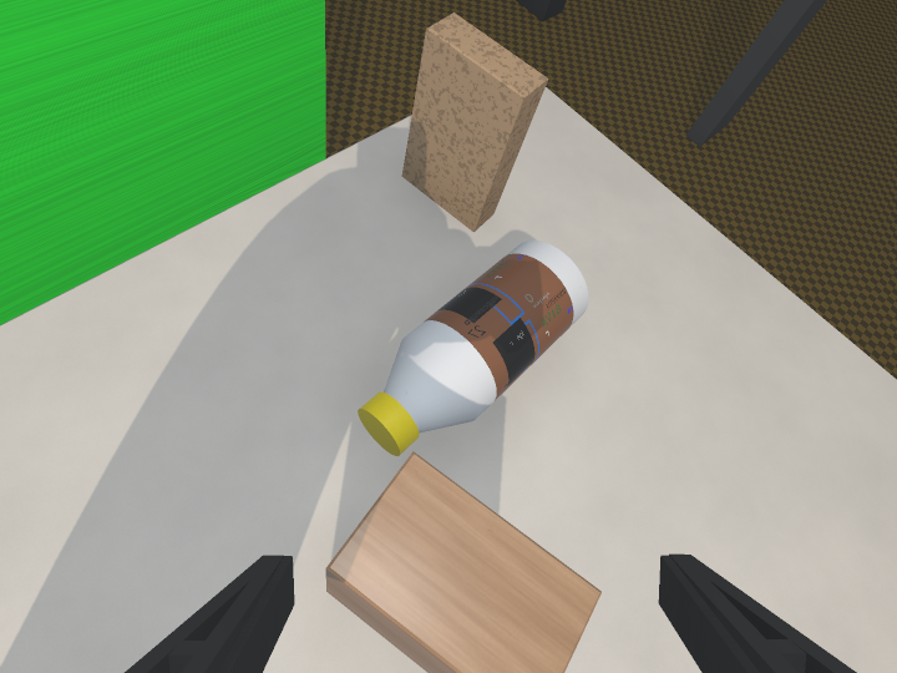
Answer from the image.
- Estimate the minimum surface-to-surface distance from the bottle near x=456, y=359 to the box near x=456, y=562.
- 25 millimetres
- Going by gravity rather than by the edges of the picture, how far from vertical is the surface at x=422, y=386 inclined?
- 61 degrees
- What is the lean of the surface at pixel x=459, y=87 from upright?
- 0 degrees
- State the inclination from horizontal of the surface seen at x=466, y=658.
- 0 degrees
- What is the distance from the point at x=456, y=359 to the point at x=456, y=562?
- 118 millimetres
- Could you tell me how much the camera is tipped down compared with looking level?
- 61 degrees
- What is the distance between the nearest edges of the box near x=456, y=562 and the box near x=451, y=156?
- 194 millimetres
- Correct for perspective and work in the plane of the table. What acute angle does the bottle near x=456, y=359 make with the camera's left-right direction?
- 46 degrees
